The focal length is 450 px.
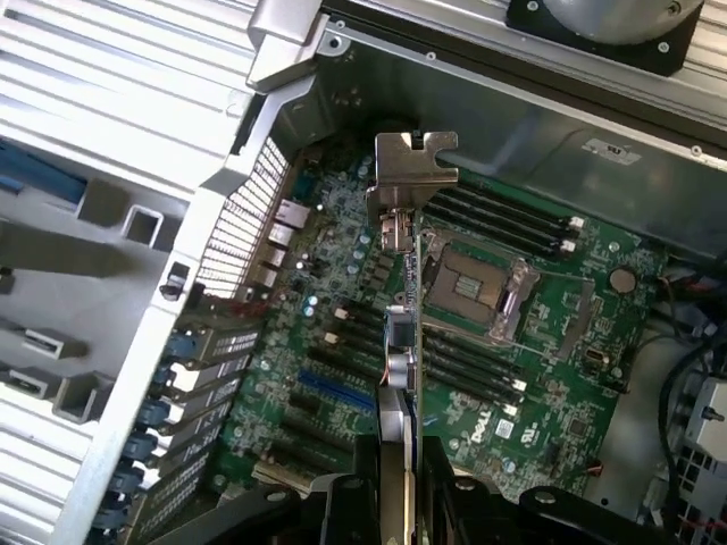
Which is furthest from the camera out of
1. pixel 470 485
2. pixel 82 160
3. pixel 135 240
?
pixel 82 160

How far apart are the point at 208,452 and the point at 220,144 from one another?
269 mm

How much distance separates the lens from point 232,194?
22.9 cm

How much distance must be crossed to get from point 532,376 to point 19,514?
455 mm

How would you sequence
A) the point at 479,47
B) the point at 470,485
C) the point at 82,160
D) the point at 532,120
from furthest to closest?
the point at 82,160 → the point at 532,120 → the point at 479,47 → the point at 470,485

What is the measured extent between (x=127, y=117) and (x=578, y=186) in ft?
1.31

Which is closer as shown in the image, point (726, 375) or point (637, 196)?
point (637, 196)

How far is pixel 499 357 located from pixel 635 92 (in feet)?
0.86

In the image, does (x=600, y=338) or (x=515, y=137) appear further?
(x=600, y=338)

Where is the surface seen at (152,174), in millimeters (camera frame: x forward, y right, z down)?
(413, -195, -96)

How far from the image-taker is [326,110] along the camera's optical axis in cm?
28.9

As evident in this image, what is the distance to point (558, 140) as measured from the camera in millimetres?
264

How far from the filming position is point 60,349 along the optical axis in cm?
37.1

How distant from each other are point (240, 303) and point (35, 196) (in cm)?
24.1

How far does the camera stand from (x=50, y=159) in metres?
0.42

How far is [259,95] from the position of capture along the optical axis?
0.803 ft

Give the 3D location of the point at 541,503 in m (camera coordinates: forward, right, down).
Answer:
(0.089, 0.036, 0.045)

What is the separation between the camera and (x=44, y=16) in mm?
435

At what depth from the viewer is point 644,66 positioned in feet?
1.27

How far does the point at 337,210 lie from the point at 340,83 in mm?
115

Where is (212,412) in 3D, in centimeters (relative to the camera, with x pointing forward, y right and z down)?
(32.5, -10.9, 9.9)

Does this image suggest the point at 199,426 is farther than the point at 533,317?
No

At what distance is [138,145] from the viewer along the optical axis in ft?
1.37
